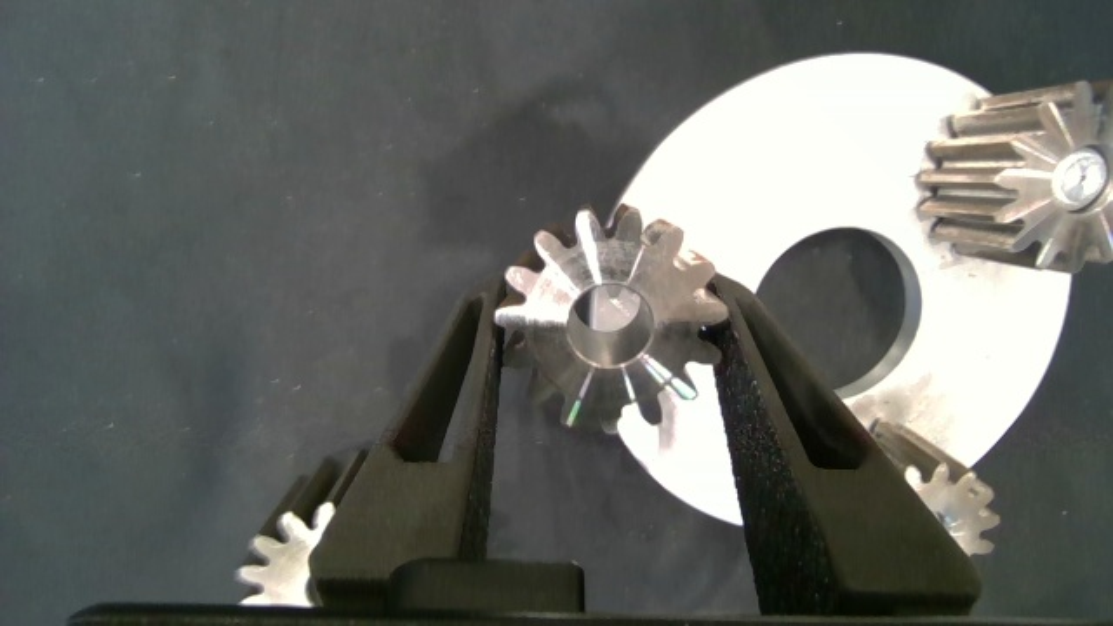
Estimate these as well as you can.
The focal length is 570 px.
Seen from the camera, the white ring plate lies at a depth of 15 cm.
